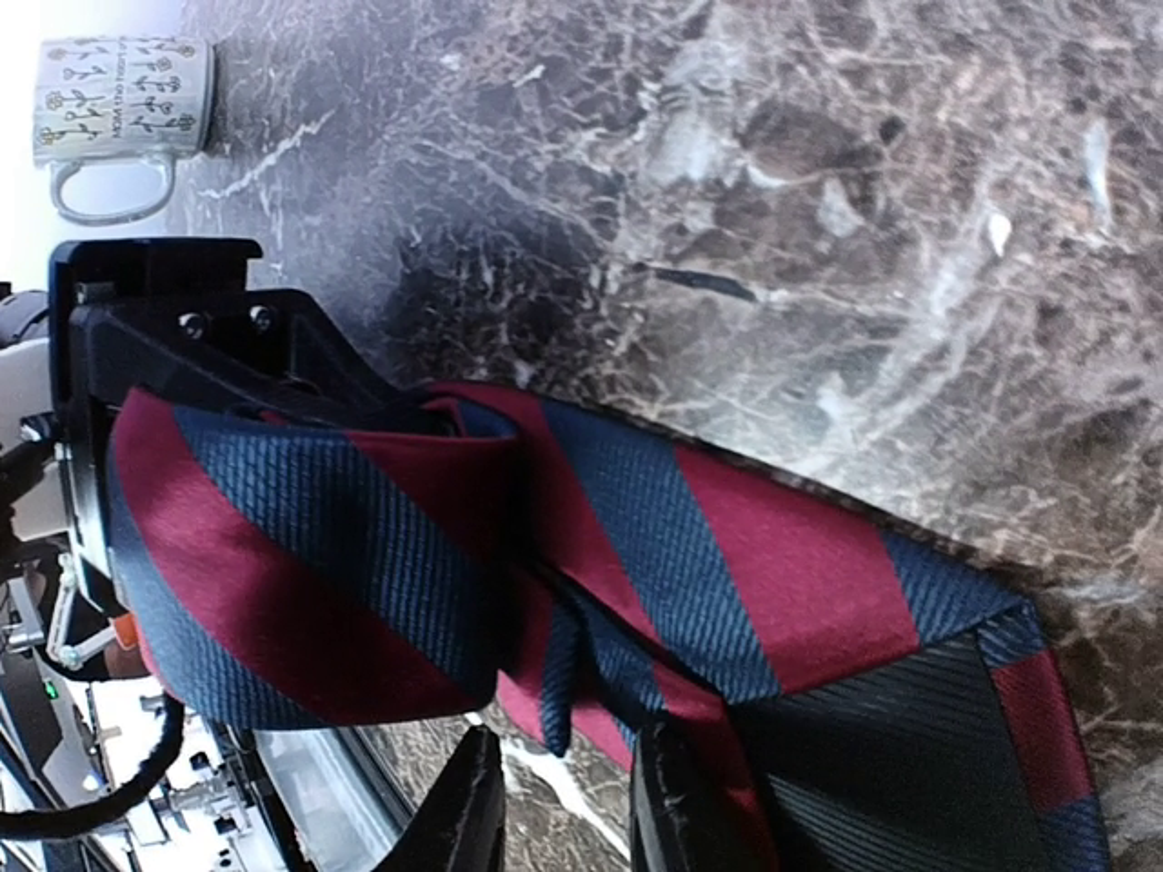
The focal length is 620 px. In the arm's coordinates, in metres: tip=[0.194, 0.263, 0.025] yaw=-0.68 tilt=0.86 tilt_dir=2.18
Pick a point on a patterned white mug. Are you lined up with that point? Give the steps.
Patterned white mug: pixel (119, 99)
Spot straight below the gripper: (610, 726)
Error right in the picture ≈ -0.343 m
Error up in the picture ≈ 0.209 m
Picture right, in the arm's axes = (cos(yaw), sin(yaw)) = (cos(-0.68), sin(-0.68)) = (0.778, -0.629)
Picture up, in the arm's axes = (-sin(yaw), cos(yaw)) = (0.629, 0.778)
Move = error right × picture right + error up × picture up = -0.343 × (0.778, -0.629) + 0.209 × (0.629, 0.778) = (-0.135, 0.378) m
Target = tip + move = (0.194, 0.263) + (-0.135, 0.378) = (0.059, 0.641) m
Distance to move = √((-0.135)² + 0.378²) = 0.401 m
Lined up (within 0.02 m)? 0.401 ≥ 0.02, so no
